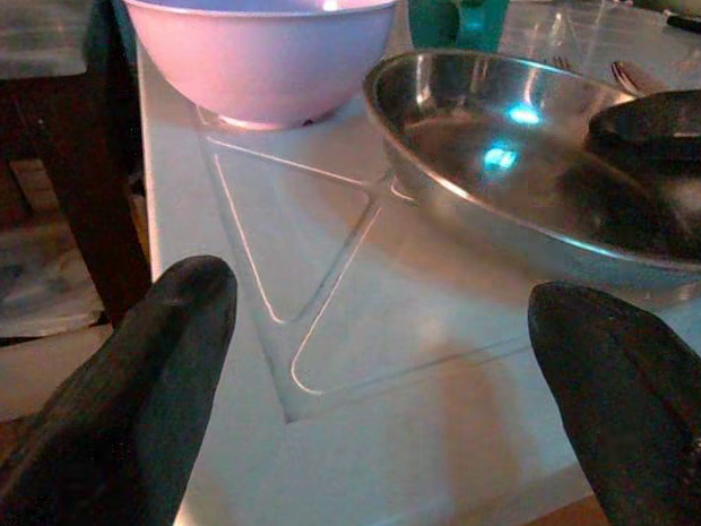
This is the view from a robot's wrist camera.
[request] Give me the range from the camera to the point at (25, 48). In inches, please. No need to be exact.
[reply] 14 in
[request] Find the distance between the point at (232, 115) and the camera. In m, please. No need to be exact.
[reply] 0.24 m
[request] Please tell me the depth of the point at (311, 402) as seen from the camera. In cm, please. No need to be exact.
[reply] 12 cm
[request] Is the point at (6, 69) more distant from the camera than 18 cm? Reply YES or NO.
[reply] YES
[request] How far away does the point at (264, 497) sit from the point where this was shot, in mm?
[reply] 96 mm
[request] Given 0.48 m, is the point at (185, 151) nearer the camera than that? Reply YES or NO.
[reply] YES
